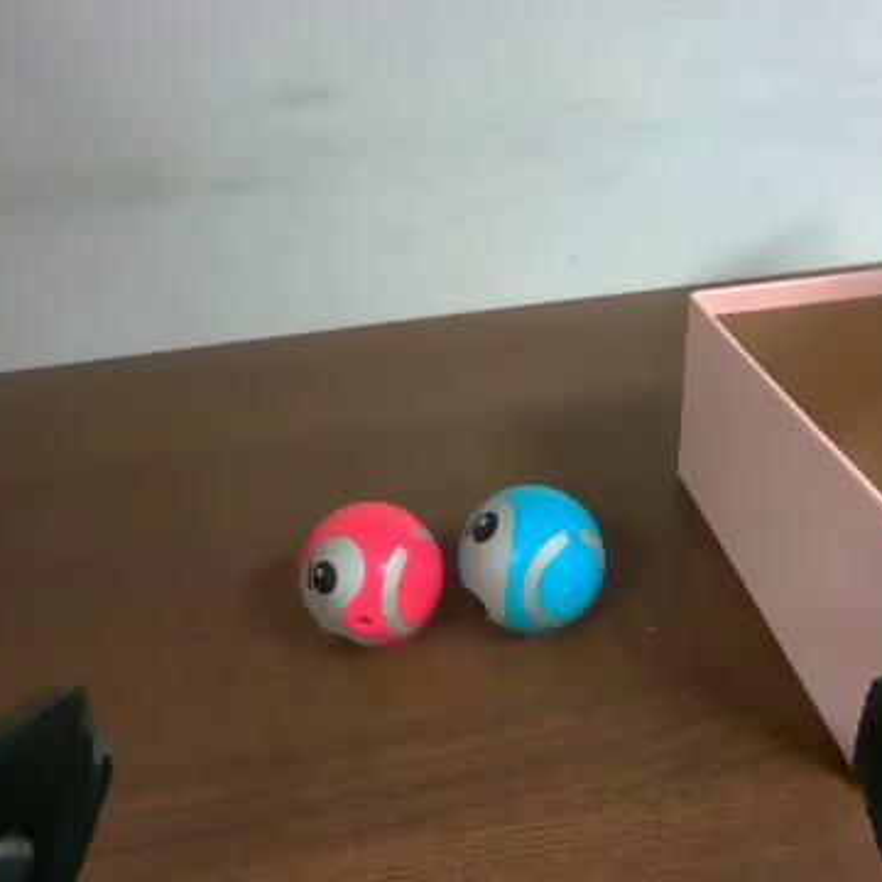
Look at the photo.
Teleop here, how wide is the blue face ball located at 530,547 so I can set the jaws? 53 millimetres
